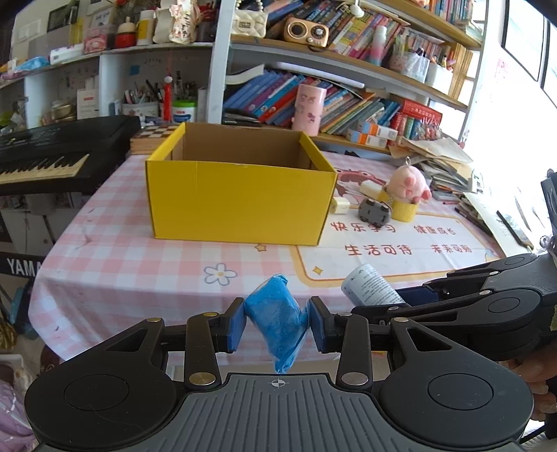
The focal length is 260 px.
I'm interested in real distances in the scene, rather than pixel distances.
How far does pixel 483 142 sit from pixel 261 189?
1.58m

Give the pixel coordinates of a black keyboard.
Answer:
[52,156]

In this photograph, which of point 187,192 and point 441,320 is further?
point 187,192

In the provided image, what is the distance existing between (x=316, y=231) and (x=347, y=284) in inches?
6.57

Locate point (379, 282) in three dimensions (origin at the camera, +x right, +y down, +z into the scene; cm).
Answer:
(7.8, 3.4, 19.3)

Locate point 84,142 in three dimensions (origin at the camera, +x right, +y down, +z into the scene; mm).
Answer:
(-533, -266, 520)

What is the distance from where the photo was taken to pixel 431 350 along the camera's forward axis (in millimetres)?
73

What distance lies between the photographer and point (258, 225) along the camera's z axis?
0.34 meters

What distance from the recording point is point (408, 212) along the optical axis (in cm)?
48.5

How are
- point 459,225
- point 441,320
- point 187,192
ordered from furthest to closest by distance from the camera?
point 459,225, point 187,192, point 441,320

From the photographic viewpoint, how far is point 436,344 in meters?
0.07

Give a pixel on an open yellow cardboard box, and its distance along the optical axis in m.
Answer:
(240, 205), 0.317 m

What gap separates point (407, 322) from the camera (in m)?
0.09

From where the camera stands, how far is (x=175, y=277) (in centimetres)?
28.6

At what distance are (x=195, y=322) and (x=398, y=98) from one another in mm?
1089

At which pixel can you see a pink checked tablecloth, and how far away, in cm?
[115,250], 30.0 cm

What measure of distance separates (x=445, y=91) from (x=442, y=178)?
13.93 inches

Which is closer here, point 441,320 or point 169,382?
point 169,382

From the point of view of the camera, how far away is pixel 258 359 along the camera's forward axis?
37.5 cm

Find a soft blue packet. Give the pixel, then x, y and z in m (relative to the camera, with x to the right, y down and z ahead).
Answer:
(277, 320), at (-0.001, 0.042, 0.129)

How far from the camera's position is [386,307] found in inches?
6.20
